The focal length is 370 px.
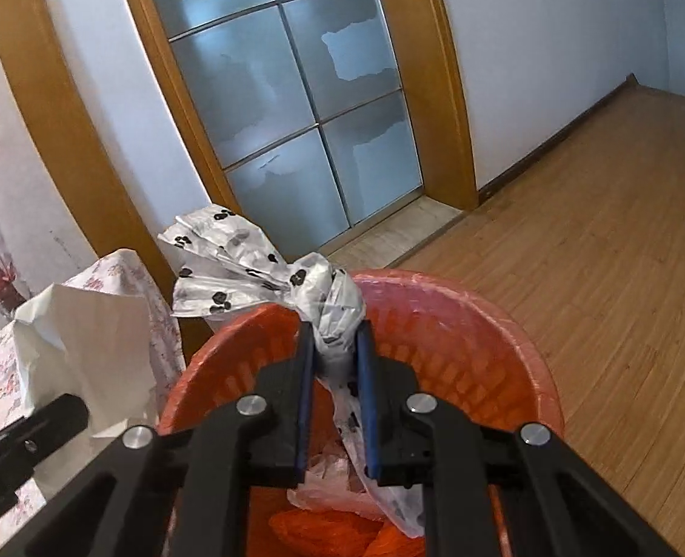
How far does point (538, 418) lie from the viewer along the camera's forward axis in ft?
0.60

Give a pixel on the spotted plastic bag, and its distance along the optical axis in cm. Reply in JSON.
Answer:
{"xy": [277, 270], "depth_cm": 13.5}

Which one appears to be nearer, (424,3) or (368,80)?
(424,3)

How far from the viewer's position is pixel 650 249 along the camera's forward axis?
43.42 inches

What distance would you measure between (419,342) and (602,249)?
4.256 ft

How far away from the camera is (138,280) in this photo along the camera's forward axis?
50.2cm

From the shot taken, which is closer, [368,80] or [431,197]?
[368,80]

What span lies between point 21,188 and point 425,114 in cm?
151.5

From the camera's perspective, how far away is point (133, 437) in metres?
0.07

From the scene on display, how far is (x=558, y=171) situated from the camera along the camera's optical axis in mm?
1689

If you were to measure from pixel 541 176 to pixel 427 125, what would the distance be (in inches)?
27.60

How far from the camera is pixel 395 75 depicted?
1449mm

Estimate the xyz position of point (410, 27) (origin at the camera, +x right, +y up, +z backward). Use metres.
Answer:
(0.275, 0.982, -1.210)

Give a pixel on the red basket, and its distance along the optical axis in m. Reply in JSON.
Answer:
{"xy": [459, 326], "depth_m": 0.286}

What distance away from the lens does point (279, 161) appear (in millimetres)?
1361

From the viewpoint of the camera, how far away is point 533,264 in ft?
4.19

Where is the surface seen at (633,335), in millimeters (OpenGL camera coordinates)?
(914, -207, -902)

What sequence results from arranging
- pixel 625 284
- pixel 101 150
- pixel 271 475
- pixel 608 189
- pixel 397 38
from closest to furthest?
pixel 271 475, pixel 101 150, pixel 625 284, pixel 397 38, pixel 608 189

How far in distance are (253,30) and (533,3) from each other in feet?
4.67
